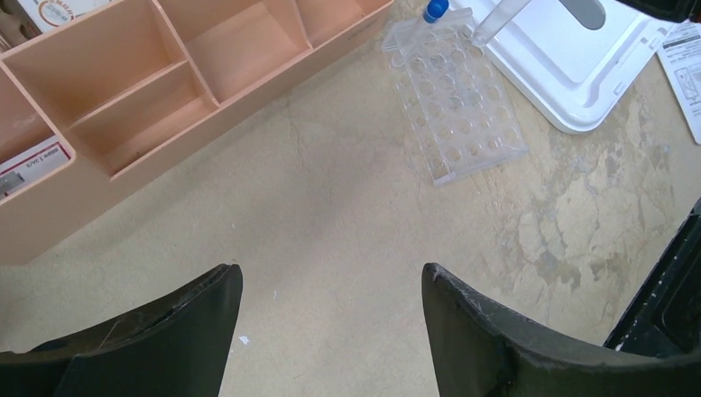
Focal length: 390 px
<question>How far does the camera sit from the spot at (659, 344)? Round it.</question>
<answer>The spot at (659, 344) has a depth from the camera of 0.35 m.</answer>
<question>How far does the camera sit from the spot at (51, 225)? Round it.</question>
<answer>The spot at (51, 225) has a depth from the camera of 0.23 m.</answer>
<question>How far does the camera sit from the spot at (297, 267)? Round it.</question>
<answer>The spot at (297, 267) has a depth from the camera of 0.29 m.</answer>
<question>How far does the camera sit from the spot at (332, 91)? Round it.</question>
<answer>The spot at (332, 91) has a depth from the camera of 0.32 m.</answer>
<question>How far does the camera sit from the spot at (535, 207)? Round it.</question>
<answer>The spot at (535, 207) has a depth from the camera of 0.35 m.</answer>
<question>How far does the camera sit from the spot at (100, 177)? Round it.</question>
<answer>The spot at (100, 177) has a depth from the camera of 0.22 m.</answer>
